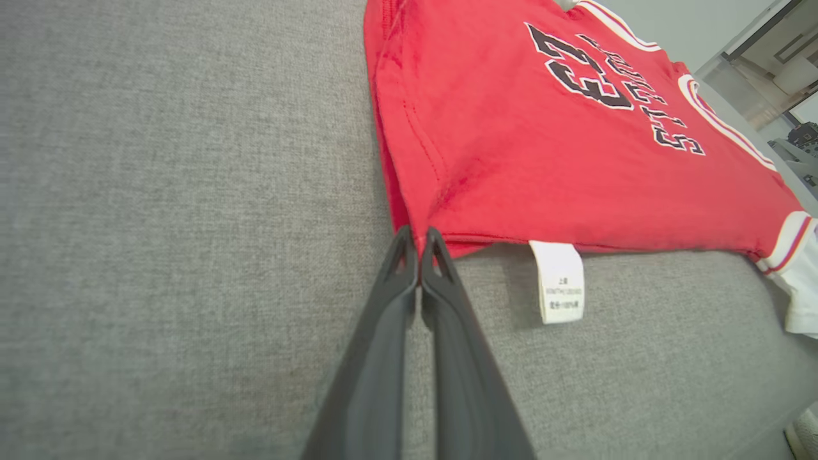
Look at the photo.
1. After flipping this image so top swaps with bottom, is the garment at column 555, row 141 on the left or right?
right
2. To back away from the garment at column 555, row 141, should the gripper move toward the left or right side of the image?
left
